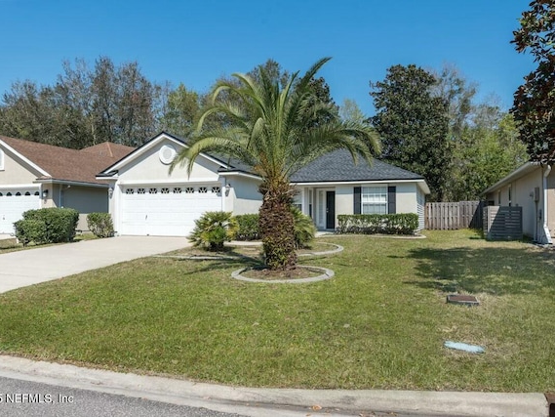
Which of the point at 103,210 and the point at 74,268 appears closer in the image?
the point at 74,268

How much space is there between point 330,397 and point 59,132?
4062 cm

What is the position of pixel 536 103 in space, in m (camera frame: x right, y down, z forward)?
(5.09, -2.07, 8.31)

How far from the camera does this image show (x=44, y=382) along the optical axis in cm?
447

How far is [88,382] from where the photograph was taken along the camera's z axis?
175 inches

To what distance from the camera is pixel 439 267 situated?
34.1ft

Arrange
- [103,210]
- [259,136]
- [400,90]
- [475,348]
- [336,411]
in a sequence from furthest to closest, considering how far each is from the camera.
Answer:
[400,90]
[103,210]
[259,136]
[475,348]
[336,411]

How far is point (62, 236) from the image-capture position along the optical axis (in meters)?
16.8

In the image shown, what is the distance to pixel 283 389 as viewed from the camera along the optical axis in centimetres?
407

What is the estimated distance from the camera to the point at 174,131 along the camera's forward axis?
40.5m

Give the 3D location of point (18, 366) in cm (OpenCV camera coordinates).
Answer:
(-296, 180, 484)

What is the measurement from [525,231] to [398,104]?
15.0 meters

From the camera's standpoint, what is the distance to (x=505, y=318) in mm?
5973

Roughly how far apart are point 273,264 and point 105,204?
18.5 metres

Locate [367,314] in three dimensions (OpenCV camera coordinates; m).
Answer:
(1.31, 1.55, 6.20)

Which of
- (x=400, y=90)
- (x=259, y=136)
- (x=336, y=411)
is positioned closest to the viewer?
(x=336, y=411)

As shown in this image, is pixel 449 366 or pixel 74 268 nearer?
pixel 449 366

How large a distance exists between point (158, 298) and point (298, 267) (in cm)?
385

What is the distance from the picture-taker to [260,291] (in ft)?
25.4

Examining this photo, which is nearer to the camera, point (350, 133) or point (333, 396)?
point (333, 396)

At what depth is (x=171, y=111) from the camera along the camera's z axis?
41386 mm

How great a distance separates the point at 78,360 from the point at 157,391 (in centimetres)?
131

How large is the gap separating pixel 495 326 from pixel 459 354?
1272 millimetres
